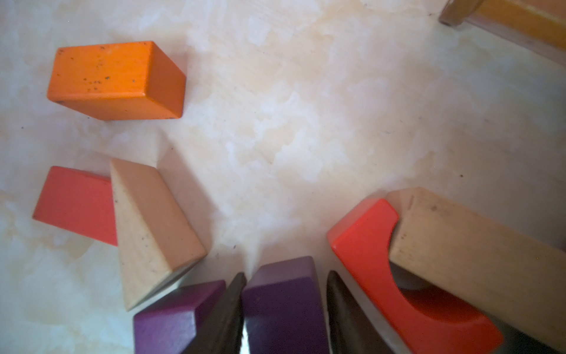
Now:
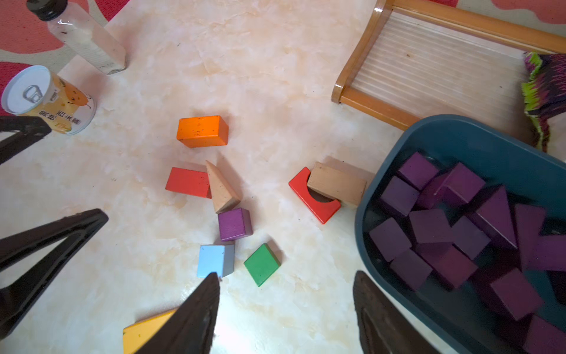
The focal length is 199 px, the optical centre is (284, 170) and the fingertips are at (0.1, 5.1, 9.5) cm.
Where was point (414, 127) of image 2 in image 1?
out of view
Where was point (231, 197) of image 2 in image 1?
[170, 270]
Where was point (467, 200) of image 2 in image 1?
out of view
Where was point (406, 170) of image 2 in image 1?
out of view
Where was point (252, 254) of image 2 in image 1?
out of view
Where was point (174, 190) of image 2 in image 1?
[53, 222]
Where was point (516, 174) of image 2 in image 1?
out of view
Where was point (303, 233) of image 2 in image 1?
out of view
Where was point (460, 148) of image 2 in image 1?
out of view
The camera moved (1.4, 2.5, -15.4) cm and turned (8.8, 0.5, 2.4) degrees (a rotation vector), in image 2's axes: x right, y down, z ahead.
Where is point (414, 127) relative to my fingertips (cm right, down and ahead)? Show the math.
Match in image 1: out of view, so can't triangulate
Estimated depth ≈ 19.1 cm
Right of the camera ≈ 12.5 cm
Down from the camera ≈ -3.8 cm
From the fingertips = (right, down, depth) − fingertips = (12.5, -3.8, 19.1) − (0.1, 5.1, 9.5) = (12.4, -8.9, 9.6) cm
Between the fingers? no
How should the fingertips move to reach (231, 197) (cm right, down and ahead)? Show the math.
Match in image 1: (170, 270)
Lens distortion: small
With the camera's turn undone = (170, 270) rotated by (-8.8, -0.5, -2.4) degrees = (162, 318)
Shift in y = 318 − 197 = 121 px
Pixels from centre = 318 − 170 = 148 px
Depth = (focal length × move down − pixels from centre × move ahead) / shift = (199 × 2.5 − 148 × (-15.4)) / 121 = (497.5 − (-2279.2)) / 121 = 2776.7 / 121 = 22.9 cm
Right of the camera ≈ -6.1 cm
Down from the camera ≈ 2.9 cm
From the fingertips = (right, down, depth) − fingertips = (-6.1, 2.9, 22.9) − (0.1, 5.1, 9.5) = (-6.2, -2.2, 13.4) cm
Between the fingers? no
